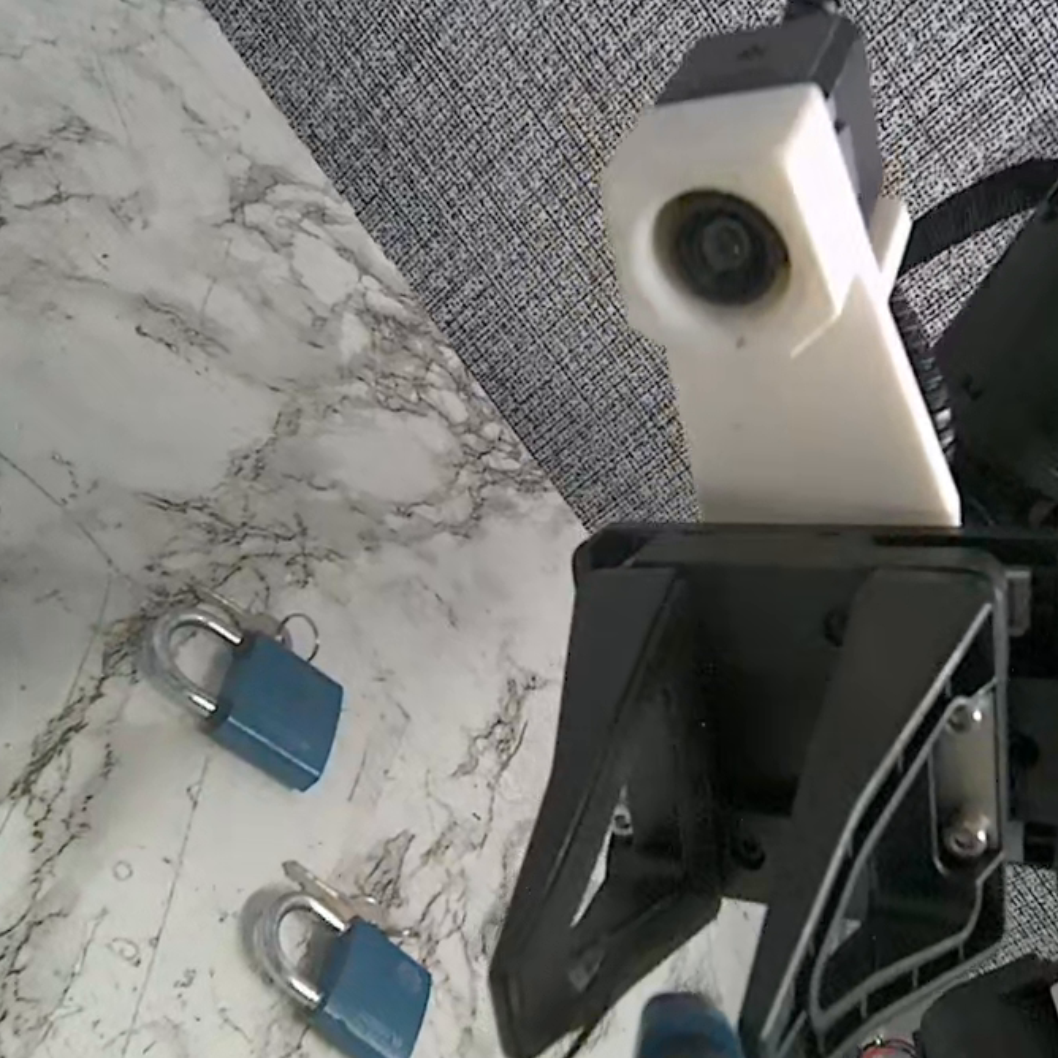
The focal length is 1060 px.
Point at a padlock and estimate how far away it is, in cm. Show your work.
Location: (277, 704)
Edges: (154, 627), (332, 746)
Size in pixels = √((332 − 154)² + (746 − 627)²) = 214 px
Physical size ≈ 7.0 cm
Distance = focal length × physical size / size in pixels = 1060 × 7.0 / 214 = 34.7 cm
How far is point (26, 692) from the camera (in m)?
0.314
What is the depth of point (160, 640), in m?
0.353
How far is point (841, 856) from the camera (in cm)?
14.5
